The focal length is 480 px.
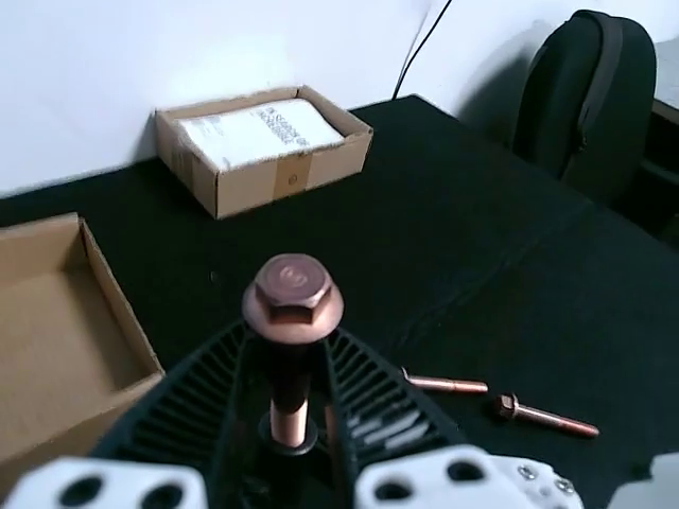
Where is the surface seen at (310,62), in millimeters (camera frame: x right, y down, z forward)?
(-22, -217, 561)

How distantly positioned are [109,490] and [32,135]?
1.317 ft

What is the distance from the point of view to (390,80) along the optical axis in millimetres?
687

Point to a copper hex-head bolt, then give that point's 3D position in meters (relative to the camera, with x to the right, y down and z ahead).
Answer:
(292,299), at (-0.008, 0.011, 0.106)

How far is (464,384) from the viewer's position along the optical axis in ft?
1.106

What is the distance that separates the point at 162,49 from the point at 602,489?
1.541 feet

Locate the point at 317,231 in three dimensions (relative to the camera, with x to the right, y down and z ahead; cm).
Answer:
(-1.0, -1.5, 42.8)

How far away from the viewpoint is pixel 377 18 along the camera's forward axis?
594mm

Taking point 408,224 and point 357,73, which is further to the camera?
point 357,73

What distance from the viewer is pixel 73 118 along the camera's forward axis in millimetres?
403

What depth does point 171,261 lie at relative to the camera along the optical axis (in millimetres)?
378

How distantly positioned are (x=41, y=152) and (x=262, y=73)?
0.761 feet

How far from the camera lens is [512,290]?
1.336ft

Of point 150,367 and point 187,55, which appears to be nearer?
point 150,367

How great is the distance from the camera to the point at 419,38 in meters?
0.670

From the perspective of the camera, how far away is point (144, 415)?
8.7 centimetres

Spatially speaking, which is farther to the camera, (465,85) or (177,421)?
(465,85)

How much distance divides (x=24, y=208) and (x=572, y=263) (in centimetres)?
47.4
